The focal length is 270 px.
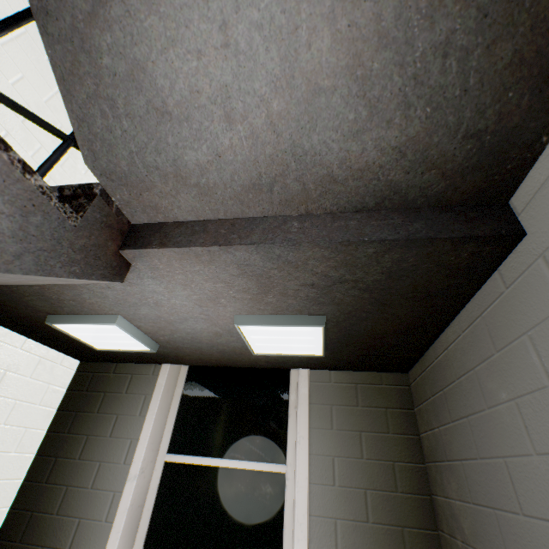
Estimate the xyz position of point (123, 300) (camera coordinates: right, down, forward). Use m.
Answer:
(-0.84, 0.15, 1.53)

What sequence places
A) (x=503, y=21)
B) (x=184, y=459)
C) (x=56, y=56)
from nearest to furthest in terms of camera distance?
(x=503, y=21)
(x=56, y=56)
(x=184, y=459)

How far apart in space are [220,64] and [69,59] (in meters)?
0.49

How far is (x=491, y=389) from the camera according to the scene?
110 cm

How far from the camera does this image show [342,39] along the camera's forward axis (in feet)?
2.44

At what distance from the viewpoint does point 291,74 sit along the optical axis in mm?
792

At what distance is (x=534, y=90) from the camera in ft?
2.40

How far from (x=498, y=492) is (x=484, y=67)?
1481mm

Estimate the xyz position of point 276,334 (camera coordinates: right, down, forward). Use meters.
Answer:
(0.01, 0.35, 1.62)

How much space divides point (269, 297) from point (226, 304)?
264mm

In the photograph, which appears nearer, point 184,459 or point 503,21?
point 503,21

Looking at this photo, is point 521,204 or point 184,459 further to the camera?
point 184,459

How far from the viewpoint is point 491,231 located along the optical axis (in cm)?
93

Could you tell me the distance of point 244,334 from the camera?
1.66 m

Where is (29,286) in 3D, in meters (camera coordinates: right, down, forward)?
(-1.31, 0.06, 1.47)

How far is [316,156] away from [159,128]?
0.53m

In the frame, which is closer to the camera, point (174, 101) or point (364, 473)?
point (174, 101)

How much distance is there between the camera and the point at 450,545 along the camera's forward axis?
1.50 meters

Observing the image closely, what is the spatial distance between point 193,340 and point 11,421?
156 centimetres

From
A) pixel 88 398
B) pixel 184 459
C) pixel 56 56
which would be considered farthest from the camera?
pixel 88 398

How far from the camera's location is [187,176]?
100 centimetres

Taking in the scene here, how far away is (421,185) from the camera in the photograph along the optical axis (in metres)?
0.96

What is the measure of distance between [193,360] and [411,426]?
177 centimetres
